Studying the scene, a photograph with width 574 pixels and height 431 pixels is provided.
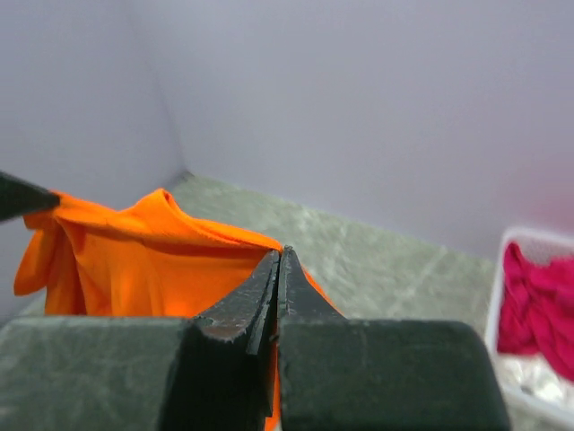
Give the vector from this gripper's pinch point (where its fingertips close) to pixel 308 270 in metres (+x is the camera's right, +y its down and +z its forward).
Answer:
(0.039, 0.109, 0.649)

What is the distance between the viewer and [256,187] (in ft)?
3.390

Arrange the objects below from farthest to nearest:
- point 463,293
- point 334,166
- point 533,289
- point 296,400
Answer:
point 334,166, point 463,293, point 533,289, point 296,400

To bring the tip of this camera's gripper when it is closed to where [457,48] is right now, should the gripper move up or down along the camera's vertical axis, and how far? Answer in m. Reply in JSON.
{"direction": "up", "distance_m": 0.284}

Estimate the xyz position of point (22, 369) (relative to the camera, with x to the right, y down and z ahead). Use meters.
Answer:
(-0.024, 0.014, 0.031)

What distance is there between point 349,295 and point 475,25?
20.77 inches

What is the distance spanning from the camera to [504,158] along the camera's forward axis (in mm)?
630

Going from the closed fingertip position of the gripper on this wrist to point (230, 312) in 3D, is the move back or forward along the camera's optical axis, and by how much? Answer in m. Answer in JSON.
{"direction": "back", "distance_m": 0.067}

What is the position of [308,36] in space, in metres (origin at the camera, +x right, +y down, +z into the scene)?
(0.027, -0.342, 0.676)

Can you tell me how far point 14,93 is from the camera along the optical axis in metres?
0.701

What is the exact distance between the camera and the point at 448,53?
1.881 feet

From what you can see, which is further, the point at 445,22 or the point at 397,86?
the point at 397,86

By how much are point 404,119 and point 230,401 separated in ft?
2.296

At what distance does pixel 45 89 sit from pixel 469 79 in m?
0.841

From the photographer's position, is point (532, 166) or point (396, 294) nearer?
point (532, 166)

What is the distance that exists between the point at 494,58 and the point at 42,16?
33.62 inches

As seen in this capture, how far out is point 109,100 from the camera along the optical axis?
87.9cm

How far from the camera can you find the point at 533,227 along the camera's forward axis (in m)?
0.680

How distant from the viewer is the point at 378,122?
0.712 metres

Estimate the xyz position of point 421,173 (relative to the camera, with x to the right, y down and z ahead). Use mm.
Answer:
(265, -84, 734)

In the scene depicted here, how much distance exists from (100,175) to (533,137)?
0.961m

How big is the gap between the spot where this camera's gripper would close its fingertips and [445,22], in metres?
0.567

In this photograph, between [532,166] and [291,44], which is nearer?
[532,166]

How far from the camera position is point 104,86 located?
33.74 inches

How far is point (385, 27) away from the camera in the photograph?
598mm

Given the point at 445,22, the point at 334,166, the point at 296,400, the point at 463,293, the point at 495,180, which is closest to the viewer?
the point at 296,400

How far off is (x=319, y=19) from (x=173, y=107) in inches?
21.14
